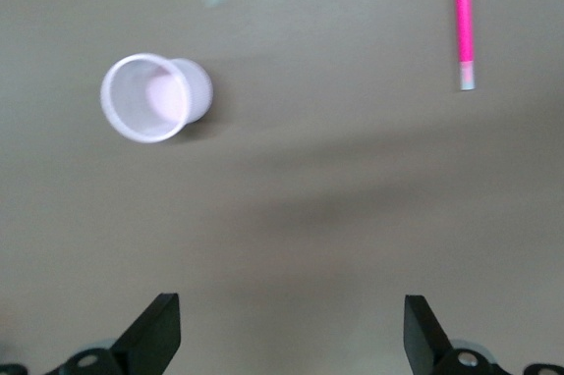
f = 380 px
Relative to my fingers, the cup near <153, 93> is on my left.
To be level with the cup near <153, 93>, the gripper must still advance 304 mm.
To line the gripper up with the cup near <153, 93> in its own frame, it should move 188 mm to the left and 115 mm up.
